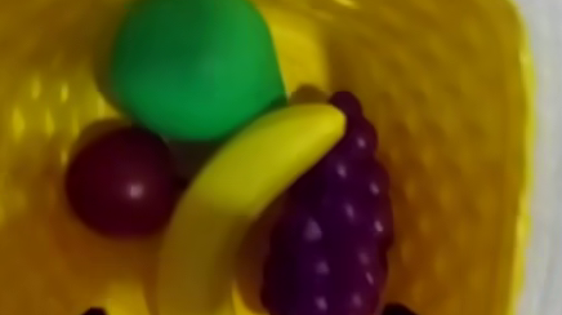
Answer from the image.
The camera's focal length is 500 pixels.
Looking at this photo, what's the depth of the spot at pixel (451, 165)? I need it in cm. approx. 19.5 cm
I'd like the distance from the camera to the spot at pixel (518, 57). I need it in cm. approx. 15.4 cm
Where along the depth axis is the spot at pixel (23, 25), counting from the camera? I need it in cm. approx. 15.3 cm
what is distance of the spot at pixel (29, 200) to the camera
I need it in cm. approx. 18.6 cm
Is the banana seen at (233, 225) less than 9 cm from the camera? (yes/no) no
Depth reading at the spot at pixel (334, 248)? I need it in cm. approx. 19.7 cm
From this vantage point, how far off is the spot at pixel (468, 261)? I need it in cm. approx. 18.5 cm
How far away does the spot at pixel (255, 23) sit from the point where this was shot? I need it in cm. approx. 18.5 cm
